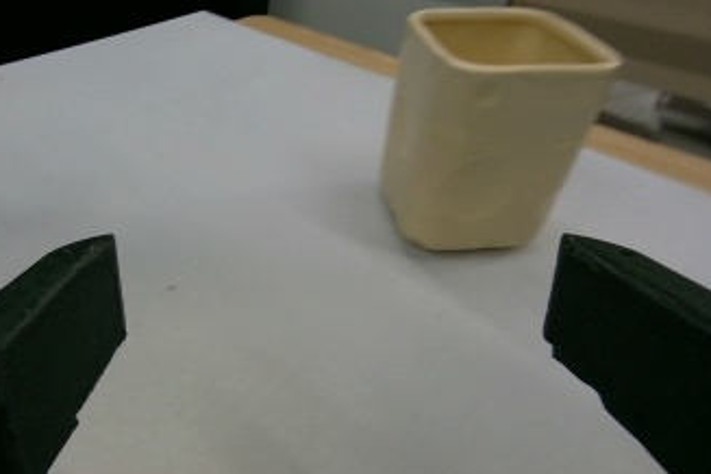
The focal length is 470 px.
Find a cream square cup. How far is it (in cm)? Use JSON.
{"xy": [494, 125], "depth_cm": 20.5}
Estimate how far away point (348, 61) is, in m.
0.516
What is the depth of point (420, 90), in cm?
22.2
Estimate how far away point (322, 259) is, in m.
0.259
